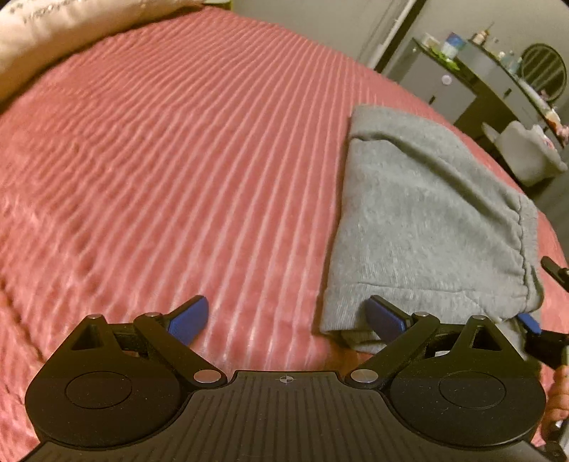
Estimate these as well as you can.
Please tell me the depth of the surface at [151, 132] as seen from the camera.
8.4 inches
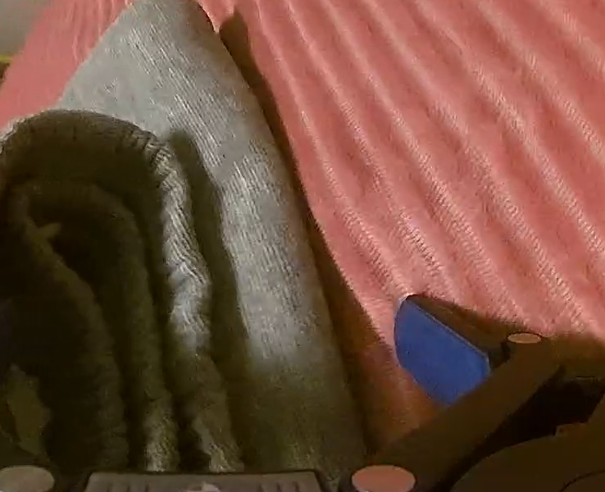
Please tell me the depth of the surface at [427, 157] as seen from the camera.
6.0 inches
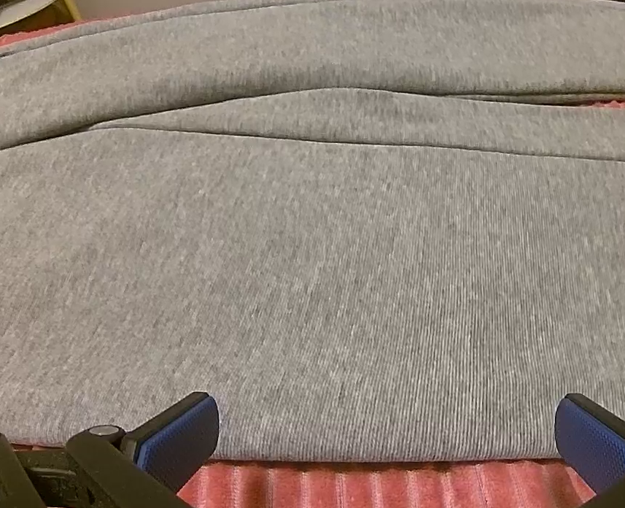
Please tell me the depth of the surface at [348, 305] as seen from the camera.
9.4 inches
